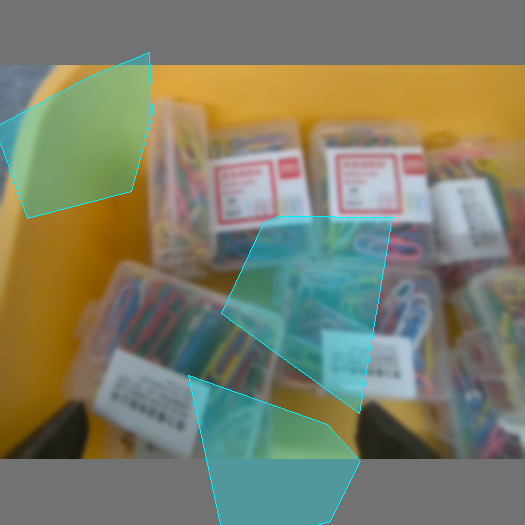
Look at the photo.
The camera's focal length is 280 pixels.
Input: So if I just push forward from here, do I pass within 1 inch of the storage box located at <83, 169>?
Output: no
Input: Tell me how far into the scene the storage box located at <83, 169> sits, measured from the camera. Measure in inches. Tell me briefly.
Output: The depth is 4.7 inches.
